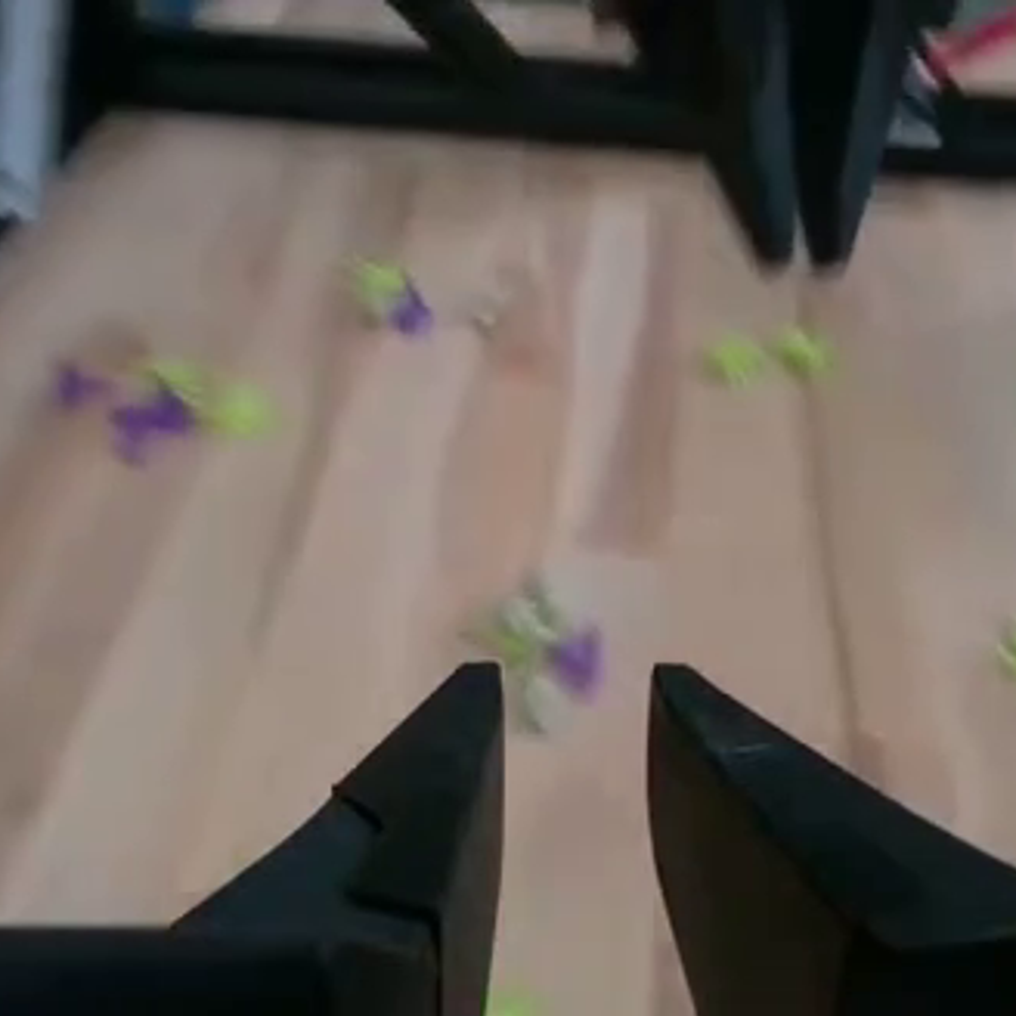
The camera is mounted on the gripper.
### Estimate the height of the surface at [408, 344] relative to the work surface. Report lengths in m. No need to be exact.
around 0.00m

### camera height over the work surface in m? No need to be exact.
around 0.27m

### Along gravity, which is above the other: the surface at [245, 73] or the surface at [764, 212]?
the surface at [764, 212]

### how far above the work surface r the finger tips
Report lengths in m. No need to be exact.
around 0.17m

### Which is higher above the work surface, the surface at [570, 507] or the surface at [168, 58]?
the surface at [168, 58]

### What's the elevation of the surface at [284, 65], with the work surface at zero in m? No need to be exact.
around 0.02m

